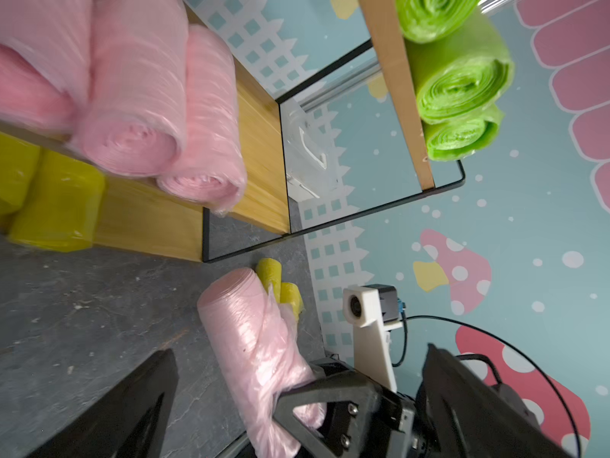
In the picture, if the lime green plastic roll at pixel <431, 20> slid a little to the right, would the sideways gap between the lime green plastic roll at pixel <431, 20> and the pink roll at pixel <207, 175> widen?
Yes
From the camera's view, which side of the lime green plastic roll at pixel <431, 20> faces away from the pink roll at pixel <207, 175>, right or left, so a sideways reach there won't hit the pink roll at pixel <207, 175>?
Right
